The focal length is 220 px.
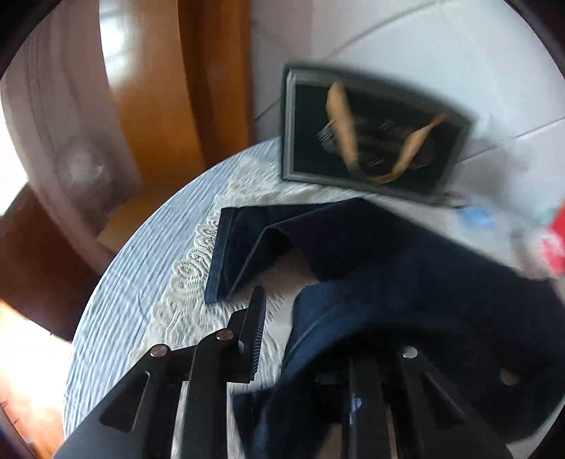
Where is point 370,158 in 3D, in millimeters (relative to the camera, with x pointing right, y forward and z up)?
(118, 260, 105)

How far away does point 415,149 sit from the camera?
0.759 feet

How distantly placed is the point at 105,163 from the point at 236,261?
0.882 m

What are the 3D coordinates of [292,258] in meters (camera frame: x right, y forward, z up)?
(0.012, 0.239, -0.024)

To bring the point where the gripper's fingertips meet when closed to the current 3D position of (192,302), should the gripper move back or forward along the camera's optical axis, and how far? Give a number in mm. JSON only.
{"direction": "forward", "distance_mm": 75}

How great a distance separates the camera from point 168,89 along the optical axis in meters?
0.357

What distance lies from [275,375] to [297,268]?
0.369 ft

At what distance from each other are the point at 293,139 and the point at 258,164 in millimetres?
105

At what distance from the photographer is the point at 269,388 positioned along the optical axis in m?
0.155

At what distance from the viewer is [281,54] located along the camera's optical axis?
360 mm

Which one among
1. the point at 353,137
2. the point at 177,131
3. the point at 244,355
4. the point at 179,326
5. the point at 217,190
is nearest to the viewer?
the point at 244,355

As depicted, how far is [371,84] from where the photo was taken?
18.4cm

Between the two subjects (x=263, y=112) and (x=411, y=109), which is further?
(x=263, y=112)

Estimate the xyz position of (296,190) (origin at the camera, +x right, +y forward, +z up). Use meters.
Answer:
(0.022, 0.311, 0.068)

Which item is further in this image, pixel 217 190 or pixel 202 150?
pixel 202 150

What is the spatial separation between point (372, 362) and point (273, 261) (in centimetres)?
17.8

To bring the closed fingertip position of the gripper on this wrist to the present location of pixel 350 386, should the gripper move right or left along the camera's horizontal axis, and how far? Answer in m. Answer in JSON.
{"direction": "right", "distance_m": 0.022}

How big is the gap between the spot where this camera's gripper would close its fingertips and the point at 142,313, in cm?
17.3

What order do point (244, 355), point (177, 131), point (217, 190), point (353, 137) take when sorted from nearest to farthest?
1. point (244, 355)
2. point (353, 137)
3. point (217, 190)
4. point (177, 131)

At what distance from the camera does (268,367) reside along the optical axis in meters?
0.168

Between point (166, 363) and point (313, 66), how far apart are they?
0.917 ft

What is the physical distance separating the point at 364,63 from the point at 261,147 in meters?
0.291

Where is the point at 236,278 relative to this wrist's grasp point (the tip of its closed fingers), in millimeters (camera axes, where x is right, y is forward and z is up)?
(-47, 87, -8)

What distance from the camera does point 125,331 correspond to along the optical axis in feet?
0.579

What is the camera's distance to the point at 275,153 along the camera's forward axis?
1.246 feet

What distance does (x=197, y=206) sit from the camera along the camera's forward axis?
0.294m
